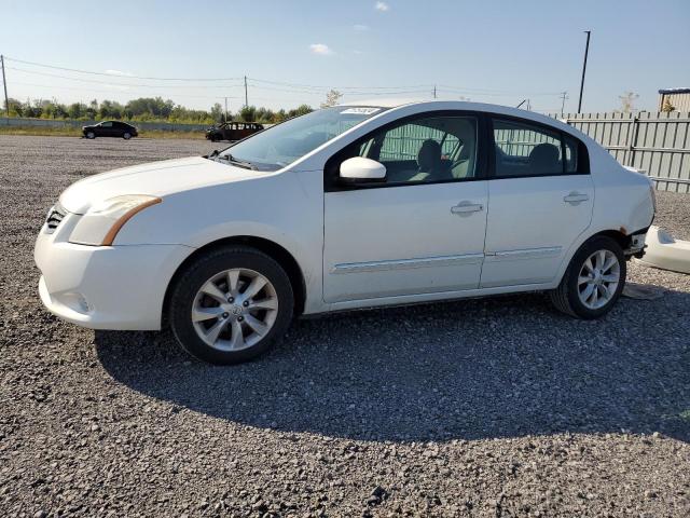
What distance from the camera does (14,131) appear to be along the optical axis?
46.5 m

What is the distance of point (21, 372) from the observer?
11.7ft

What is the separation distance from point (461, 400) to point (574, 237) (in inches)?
77.8

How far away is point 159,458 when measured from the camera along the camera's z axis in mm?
2766

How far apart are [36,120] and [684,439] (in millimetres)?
67389

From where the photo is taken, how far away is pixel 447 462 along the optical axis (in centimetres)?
283

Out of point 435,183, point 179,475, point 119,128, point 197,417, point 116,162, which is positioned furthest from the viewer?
point 119,128

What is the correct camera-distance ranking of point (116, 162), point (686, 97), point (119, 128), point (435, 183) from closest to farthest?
point (435, 183) < point (116, 162) < point (686, 97) < point (119, 128)

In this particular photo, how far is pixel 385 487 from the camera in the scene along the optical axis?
2615 millimetres

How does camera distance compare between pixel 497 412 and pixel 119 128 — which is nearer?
pixel 497 412

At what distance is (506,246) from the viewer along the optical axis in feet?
14.5

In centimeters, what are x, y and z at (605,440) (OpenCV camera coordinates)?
(138, 96, 309)

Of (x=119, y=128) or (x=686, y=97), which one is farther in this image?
(x=119, y=128)

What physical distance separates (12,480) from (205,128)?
208 feet

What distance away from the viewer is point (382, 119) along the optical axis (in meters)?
4.13

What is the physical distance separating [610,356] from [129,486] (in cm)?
334

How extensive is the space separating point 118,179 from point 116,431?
1.77 m

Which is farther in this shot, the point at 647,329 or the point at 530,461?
the point at 647,329

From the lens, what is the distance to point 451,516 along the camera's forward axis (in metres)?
2.44

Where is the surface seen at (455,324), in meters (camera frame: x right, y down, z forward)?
(0.89, 0.53, 4.70)

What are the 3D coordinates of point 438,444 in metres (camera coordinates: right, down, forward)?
(0.48, 0.95, 2.99)

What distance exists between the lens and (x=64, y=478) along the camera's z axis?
101 inches

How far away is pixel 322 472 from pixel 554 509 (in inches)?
40.5
